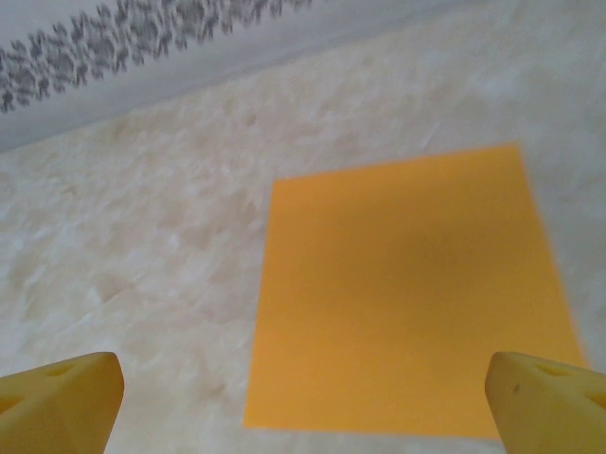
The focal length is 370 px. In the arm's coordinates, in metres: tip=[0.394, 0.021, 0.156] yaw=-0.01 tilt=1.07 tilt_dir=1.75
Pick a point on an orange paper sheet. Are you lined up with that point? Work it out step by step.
Orange paper sheet: pixel (409, 270)
Going straight down, the gripper lands at: (388, 430)
Gap right in the image ≈ 0.027 m
Gap up in the image ≈ 0.094 m
Image right, in the arm's axes = (cos(yaw), sin(yaw)) = (cos(-0.01), sin(-0.01)) = (1.000, -0.010)
Image up, in the arm's axes = (-sin(yaw), cos(yaw)) = (0.010, 1.000)
Move = gap right × image right + gap up × image up = 0.027 × (1.000, -0.010) + 0.094 × (0.010, 1.000) = (0.028, 0.094) m
Goal = tip + move = (0.394, 0.021) + (0.028, 0.094) = (0.422, 0.115) m
Length of the move = √(0.028² + 0.094²) = 0.098 m
Lined up (within 0.02 m)? 0.098 ≥ 0.02, so no
